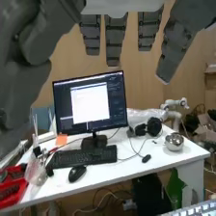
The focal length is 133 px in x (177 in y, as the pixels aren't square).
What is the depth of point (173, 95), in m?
2.945
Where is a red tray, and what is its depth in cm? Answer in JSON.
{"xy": [14, 190], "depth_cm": 64.0}
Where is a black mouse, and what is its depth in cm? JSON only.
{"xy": [77, 173], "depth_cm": 69.9}
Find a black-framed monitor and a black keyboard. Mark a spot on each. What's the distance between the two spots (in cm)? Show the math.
Black-framed monitor: at (92, 103), depth ≈ 101.0 cm
Black keyboard: at (84, 156), depth ≈ 85.7 cm
Offset across the image ≈ 26.5 cm
Depth offset = 101.0 − 85.7 = 15.3 cm
Straight-line distance = √(offset across the image² + depth offset²) = √(26.5² + 15.3²) = 30.6 cm
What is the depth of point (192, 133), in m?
2.667
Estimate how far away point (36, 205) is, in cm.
141.1
